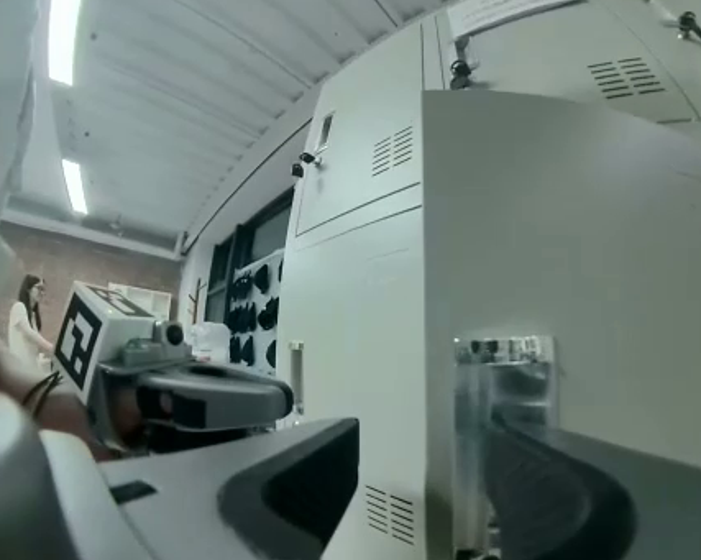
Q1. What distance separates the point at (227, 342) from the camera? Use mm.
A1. around 1648mm

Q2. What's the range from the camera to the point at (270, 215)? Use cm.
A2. around 277.6cm

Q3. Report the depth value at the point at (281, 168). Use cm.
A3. around 212.1cm

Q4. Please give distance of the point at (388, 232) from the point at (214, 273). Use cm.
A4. around 401.3cm

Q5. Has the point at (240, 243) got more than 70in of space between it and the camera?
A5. yes

